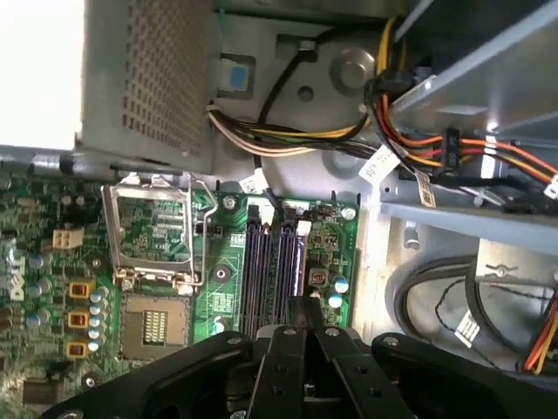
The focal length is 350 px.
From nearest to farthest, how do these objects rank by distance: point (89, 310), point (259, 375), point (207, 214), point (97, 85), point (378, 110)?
point (97, 85), point (259, 375), point (378, 110), point (207, 214), point (89, 310)

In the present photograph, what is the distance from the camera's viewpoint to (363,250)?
219mm

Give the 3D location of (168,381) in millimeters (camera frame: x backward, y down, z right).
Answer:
(-89, 44, -29)

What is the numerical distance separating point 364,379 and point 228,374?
42 mm

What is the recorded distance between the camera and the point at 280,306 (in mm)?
206

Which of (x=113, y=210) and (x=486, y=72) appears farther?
(x=113, y=210)

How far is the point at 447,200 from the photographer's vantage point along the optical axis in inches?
8.32

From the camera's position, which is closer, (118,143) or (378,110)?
(118,143)

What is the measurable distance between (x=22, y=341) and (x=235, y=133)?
0.181 meters

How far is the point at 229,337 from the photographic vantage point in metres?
0.114

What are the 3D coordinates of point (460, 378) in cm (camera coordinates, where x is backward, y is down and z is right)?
(-8.7, 4.2, 4.6)

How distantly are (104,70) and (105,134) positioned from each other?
0.042 feet

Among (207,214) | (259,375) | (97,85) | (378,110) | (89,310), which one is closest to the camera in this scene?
(97,85)

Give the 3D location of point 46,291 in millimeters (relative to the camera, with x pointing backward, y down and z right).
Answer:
(-203, 46, -139)

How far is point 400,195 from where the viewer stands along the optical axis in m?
0.212

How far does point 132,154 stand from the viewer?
0.288 feet

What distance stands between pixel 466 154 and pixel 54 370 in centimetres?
27.3

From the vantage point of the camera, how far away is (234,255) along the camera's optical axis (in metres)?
0.208

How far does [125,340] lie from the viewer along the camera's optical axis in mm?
207

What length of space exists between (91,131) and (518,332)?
274 millimetres

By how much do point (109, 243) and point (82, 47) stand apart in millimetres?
166

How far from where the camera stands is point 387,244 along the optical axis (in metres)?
0.225

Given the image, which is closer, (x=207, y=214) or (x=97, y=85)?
(x=97, y=85)
